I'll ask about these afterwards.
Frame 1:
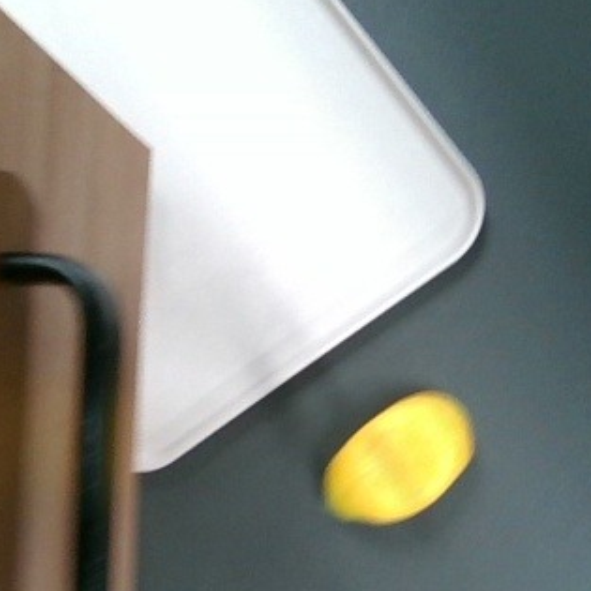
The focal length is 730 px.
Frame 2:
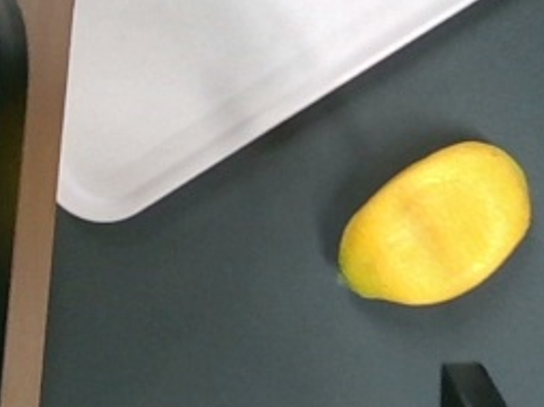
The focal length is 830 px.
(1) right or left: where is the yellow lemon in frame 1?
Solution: Right.
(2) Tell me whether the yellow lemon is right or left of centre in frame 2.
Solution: Right.
